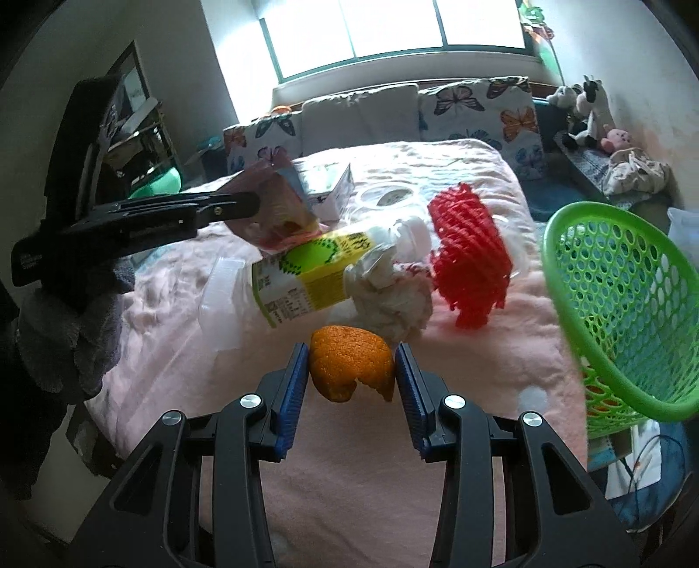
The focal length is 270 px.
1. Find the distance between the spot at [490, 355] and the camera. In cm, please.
15.6 cm
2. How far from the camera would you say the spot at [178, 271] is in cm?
35.5 cm
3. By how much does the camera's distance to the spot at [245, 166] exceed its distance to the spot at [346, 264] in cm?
110.4 cm
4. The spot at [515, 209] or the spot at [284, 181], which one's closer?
the spot at [284, 181]
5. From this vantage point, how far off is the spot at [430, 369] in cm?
16.3 cm
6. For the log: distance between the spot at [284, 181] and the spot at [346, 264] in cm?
7.9 cm
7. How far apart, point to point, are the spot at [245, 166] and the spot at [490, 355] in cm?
149.7 cm
